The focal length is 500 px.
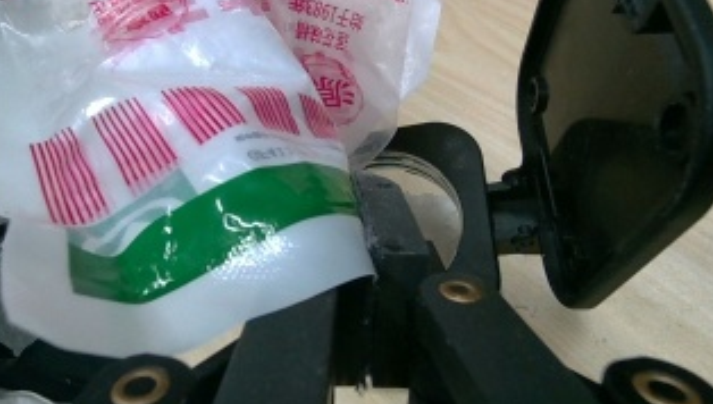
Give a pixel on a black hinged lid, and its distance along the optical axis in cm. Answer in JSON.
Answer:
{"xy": [623, 103], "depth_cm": 9.3}

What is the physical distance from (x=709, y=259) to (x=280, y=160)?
195 millimetres

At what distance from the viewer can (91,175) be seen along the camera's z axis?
81mm

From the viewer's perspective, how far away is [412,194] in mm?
168

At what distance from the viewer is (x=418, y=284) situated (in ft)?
0.249

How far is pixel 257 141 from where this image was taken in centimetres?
8.1

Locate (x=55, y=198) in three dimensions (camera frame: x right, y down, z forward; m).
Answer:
(-0.053, -0.001, 0.081)

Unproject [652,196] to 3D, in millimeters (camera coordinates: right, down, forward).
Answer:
(47, -1, 84)

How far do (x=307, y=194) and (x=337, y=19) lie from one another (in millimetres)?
74

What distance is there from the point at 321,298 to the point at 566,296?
0.070 m

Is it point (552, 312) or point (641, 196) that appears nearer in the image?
point (641, 196)

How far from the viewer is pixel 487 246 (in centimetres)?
14.5

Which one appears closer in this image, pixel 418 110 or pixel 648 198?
pixel 648 198

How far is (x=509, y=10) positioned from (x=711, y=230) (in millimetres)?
160

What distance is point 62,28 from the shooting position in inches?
3.50

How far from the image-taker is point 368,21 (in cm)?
13.9

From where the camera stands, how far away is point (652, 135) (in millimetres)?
83

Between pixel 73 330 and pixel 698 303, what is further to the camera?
pixel 698 303
